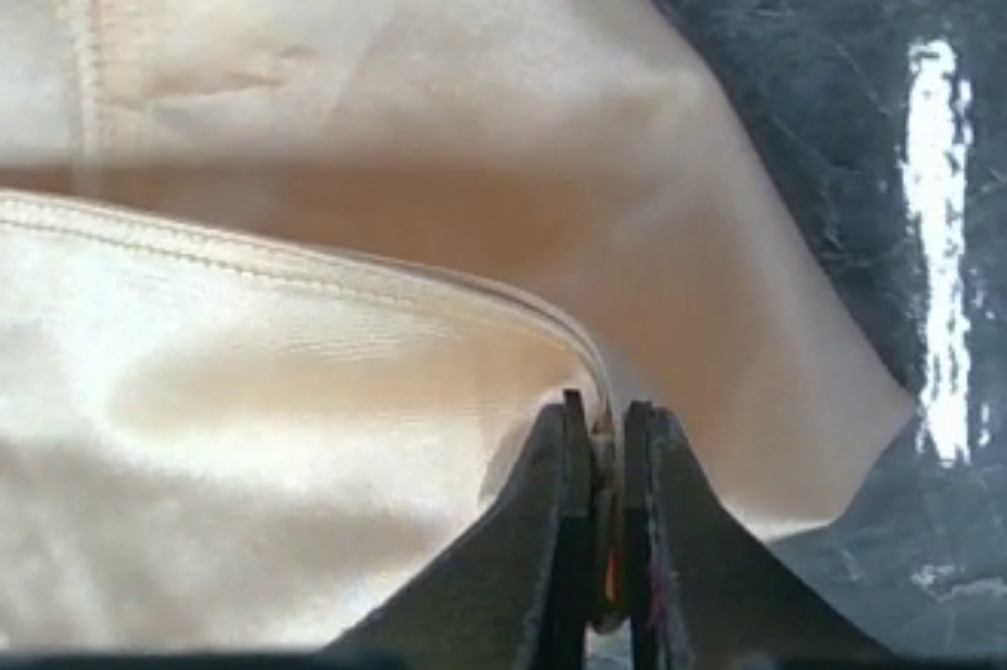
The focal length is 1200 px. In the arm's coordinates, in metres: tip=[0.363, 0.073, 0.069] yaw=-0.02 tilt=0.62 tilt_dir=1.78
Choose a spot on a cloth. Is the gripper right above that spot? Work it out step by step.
Cloth: at (166, 130)
Going straight down, the gripper lands at: (658, 327)
Gap right in the image: about -0.084 m
Gap up in the image: about 0.029 m
Image right, in the arm's axes = (cos(yaw), sin(yaw)) = (cos(-0.02), sin(-0.02)) = (1.000, -0.020)
Image up, in the arm's axes = (-sin(yaw), cos(yaw)) = (0.020, 1.000)
Move = gap right * image right + gap up * image up = -0.084 * (1.000, -0.020) + 0.029 * (0.020, 1.000) = (-0.083, 0.031) m
Target = tip + move = (0.363, 0.073) + (-0.083, 0.031) = (0.280, 0.104) m
Distance to move = sqrt((-0.083)^2 + 0.031^2) = 0.089 m
Lined up (within 0.02 m)? 0.089 >= 0.02, so no
